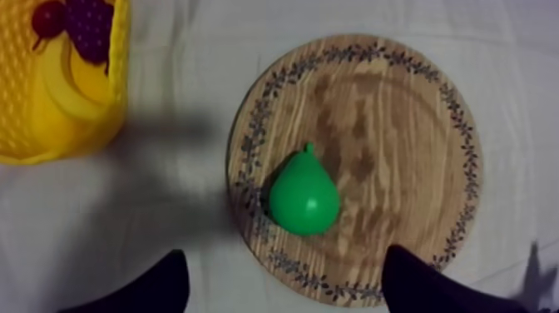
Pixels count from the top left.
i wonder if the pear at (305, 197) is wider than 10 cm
no
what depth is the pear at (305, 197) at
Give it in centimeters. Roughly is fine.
I'd estimate 32 cm.
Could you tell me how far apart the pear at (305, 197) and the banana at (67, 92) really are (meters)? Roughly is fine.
The distance is about 0.30 m.
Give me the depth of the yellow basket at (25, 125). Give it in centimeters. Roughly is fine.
Close to 31 cm.
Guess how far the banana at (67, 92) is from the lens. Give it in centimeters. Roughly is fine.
Roughly 32 cm.
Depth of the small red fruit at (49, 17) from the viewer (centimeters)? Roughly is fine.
The camera is 29 cm from the small red fruit at (49, 17).
